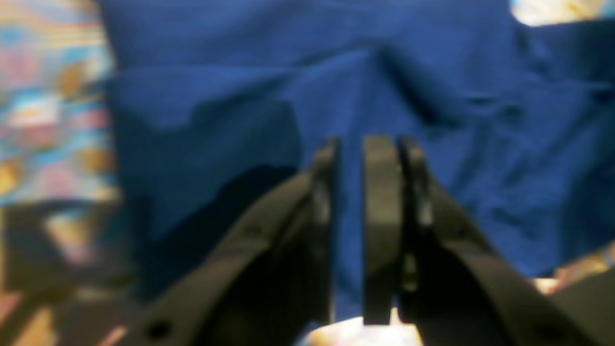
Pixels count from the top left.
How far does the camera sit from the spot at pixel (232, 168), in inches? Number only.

7.7

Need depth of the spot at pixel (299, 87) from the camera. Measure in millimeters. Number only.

200

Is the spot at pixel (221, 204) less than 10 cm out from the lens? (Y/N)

N

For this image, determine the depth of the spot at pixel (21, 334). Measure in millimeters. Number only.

186

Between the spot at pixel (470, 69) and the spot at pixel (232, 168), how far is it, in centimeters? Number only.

13.6

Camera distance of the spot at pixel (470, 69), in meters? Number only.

0.229

